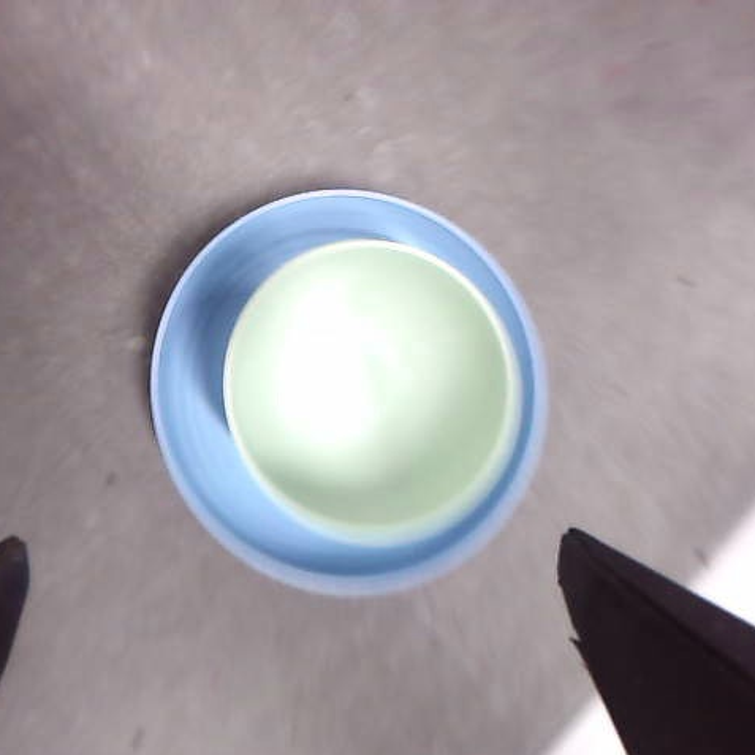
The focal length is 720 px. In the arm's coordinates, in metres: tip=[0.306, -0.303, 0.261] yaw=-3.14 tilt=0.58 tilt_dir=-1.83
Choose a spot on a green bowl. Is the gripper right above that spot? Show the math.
Green bowl: at (368, 385)
Where the gripper would land: (221, 536)
Error right in the picture ≈ 0.076 m
Error up in the picture ≈ 0.076 m
Picture right, in the arm's axes = (cos(yaw), sin(yaw)) = (cos(-3.14), sin(-3.14)) = (-1.000, -0.002)
Picture up, in the arm's axes = (-sin(yaw), cos(yaw)) = (0.002, -1.000)
Move = error right · picture right + error up · picture up = 0.076 · (-1.000, -0.002) + 0.076 · (0.002, -1.000) = (-0.076, -0.076) m
Target = tip + move = (0.306, -0.303) + (-0.076, -0.076) = (0.230, -0.379) m
Distance to move = √((-0.076)² + (-0.076)²) = 0.107 m
Lined up (within 0.02 m)? 0.107 ≥ 0.02, so no
